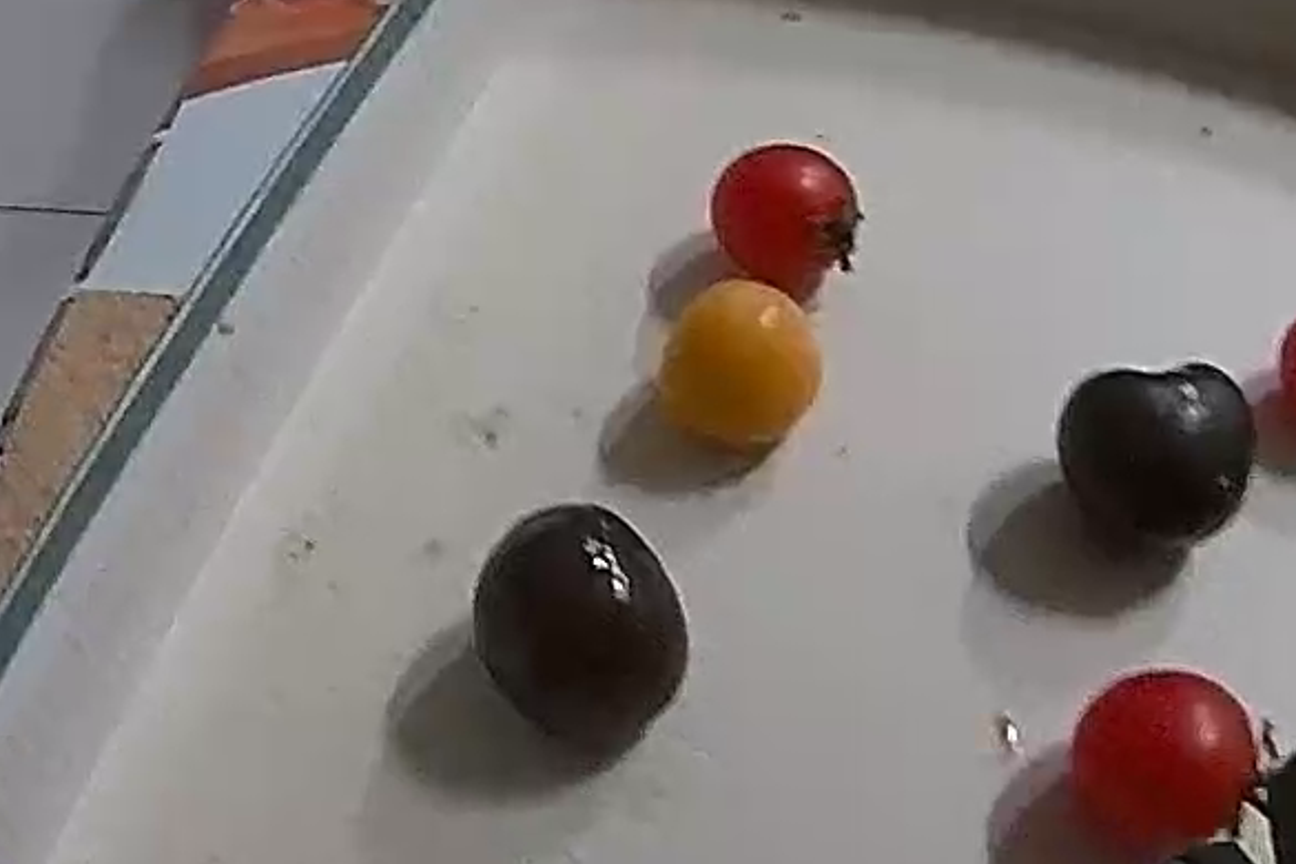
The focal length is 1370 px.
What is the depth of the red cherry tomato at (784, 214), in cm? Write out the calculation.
Real size ≈ 2.2 cm
Opposite edges: (717, 185), (851, 243)
Size in pixels = √((851 − 717)² + (243 − 185)²) = 146 px
Depth = focal length × real size ÷ size in pixels = 1370 × 2.2 ÷ 146 = 20.6 cm
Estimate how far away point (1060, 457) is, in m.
0.17
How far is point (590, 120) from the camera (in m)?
0.24
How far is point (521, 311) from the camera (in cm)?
21.3
